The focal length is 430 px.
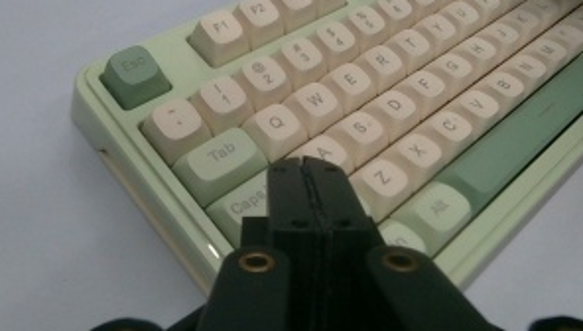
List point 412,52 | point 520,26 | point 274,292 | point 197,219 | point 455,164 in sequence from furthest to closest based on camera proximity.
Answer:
point 520,26, point 412,52, point 455,164, point 197,219, point 274,292

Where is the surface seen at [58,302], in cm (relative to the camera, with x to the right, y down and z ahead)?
(-7.6, 4.5, 13.3)

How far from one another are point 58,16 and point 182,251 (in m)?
0.15

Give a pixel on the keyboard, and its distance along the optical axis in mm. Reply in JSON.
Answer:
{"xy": [430, 81], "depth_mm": 174}

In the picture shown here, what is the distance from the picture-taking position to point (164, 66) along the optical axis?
0.525 feet

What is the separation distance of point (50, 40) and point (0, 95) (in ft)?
0.13

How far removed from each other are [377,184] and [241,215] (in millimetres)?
46

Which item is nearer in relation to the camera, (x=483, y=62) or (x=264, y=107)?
(x=264, y=107)

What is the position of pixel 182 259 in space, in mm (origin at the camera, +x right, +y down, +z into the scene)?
(-37, 32, 143)

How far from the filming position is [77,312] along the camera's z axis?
132 mm

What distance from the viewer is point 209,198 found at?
13.3cm

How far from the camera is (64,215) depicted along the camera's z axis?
0.15m

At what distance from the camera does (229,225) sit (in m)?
0.13

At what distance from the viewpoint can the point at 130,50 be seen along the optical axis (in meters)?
0.15

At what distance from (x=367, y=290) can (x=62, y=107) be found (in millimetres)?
163

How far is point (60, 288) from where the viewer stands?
13.5 centimetres

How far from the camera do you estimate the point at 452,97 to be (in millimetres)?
179

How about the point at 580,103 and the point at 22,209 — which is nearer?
the point at 22,209
